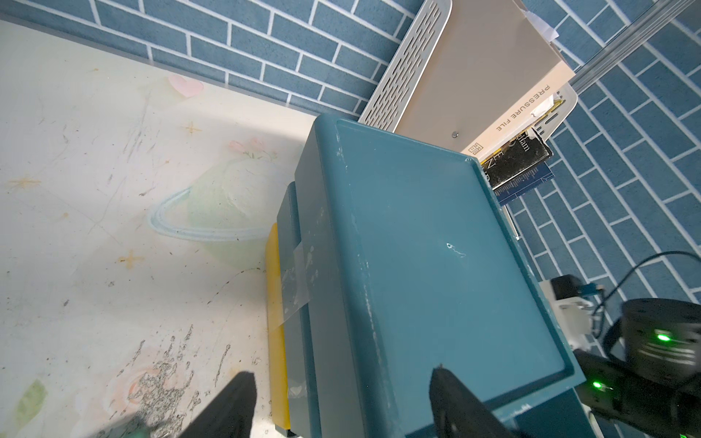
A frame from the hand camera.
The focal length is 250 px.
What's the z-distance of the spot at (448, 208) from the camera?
0.206 metres.

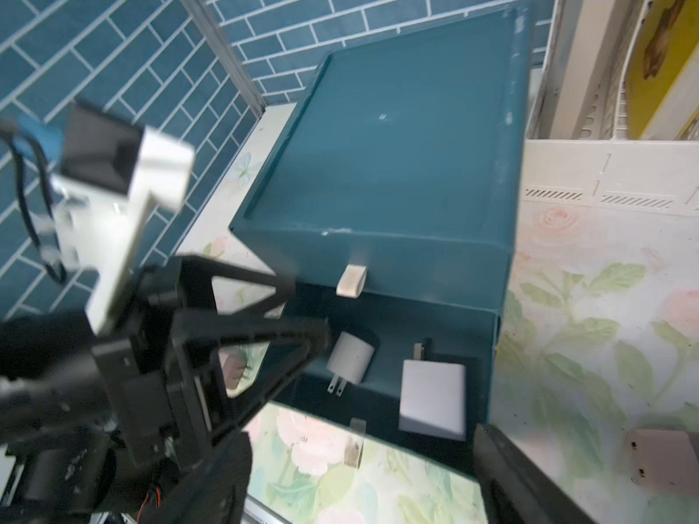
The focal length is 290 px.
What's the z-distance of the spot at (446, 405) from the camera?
0.217 metres.

